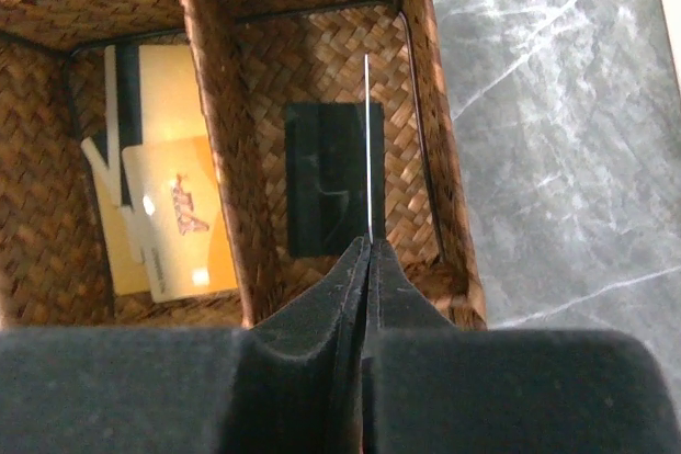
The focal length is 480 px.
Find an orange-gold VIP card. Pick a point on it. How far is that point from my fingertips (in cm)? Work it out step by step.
Where the fingertips would meet: pixel (370, 248), depth ≈ 14.9 cm
Orange-gold VIP card: pixel (169, 166), depth ≈ 25.6 cm
Ahead = object depth - fingertip depth = 25.6 - 14.9 = 10.7 cm
Right of the fingertips ≈ -11.3 cm
Down from the fingertips ≈ -3.1 cm
Total distance = √(ahead² + right² + down²) = √(10.7² + (-11.3)² + (-3.1)²) = 15.9 cm
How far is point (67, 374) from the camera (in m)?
0.031
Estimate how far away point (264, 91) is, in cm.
26.3
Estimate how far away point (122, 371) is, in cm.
3.1
